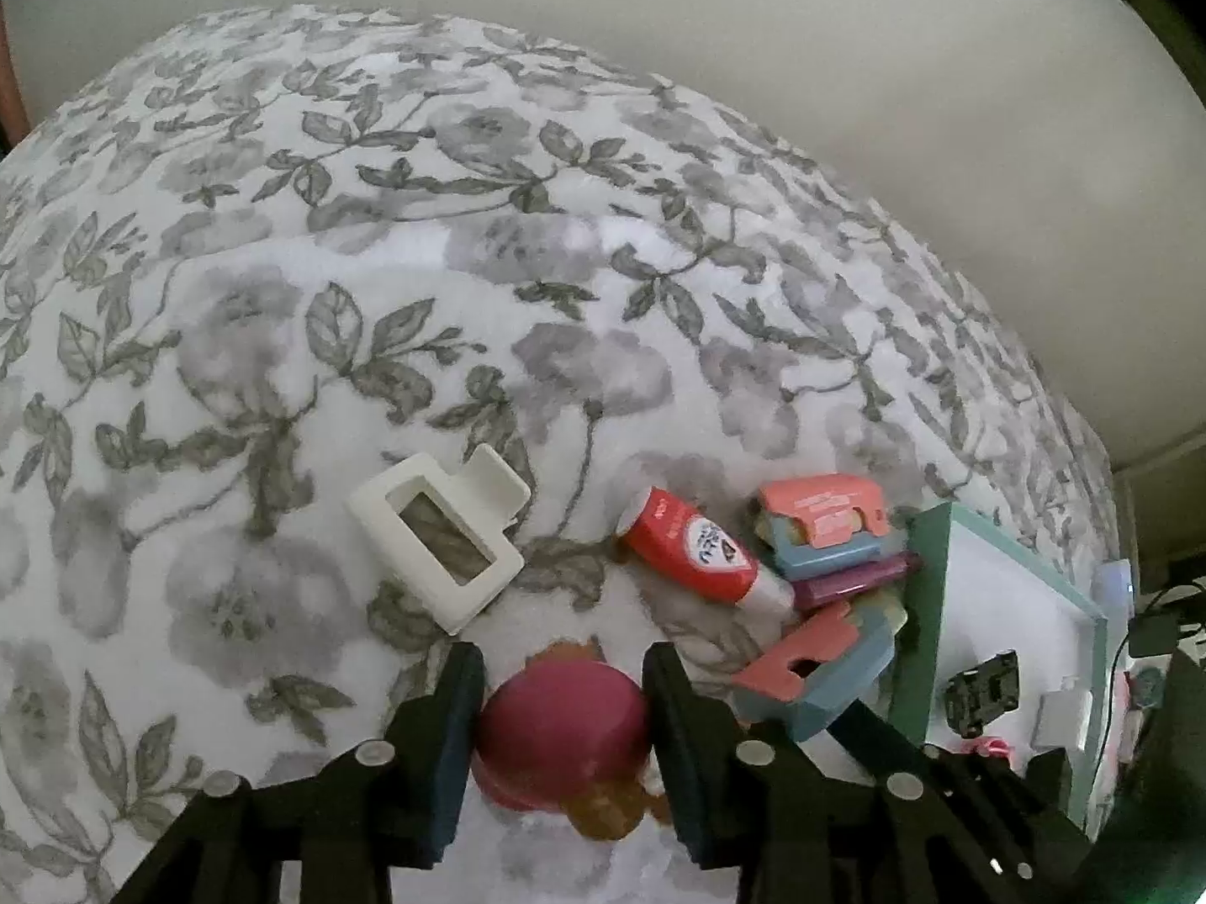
<question>What's the actual width across the white clip? A rough figure will do.</question>
<answer>2 in</answer>
<question>Estimate the real-world distance between the red tube at 684,544 and the white clip at 483,499. A rough figure will do.</question>
<answer>3 in</answer>
